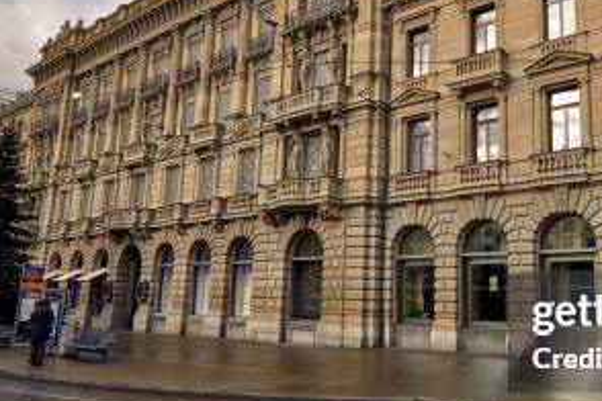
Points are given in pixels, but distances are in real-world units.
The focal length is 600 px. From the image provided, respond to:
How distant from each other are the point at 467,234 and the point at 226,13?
64.6ft

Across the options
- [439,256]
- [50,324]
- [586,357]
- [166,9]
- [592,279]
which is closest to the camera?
[586,357]

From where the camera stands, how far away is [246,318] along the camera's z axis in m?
28.4

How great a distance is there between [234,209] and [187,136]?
21.5 feet

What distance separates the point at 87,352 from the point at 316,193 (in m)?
10.00

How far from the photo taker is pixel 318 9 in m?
27.2

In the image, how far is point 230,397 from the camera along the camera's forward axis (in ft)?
40.5

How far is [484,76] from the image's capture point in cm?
2089

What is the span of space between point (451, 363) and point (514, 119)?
893 centimetres

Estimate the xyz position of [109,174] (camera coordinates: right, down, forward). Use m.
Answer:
(-11.70, -1.65, 39.90)

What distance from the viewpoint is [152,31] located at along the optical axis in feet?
128

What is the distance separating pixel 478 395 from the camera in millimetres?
11628

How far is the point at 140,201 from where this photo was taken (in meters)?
37.1

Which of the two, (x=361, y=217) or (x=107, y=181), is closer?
(x=361, y=217)

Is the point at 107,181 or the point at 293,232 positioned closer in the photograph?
the point at 293,232

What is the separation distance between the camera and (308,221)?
25.8 meters

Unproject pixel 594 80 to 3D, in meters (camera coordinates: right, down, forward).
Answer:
(9.75, -3.99, 18.51)

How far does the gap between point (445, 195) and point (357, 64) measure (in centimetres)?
728

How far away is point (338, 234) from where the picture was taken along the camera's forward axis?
2447 cm

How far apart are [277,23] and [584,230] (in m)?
17.0

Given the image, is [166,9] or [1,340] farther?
[166,9]

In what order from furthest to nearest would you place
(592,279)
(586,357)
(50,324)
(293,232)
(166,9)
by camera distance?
1. (166,9)
2. (293,232)
3. (50,324)
4. (592,279)
5. (586,357)

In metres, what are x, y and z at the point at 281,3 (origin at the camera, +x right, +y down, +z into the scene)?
(-0.82, -9.76, 29.82)
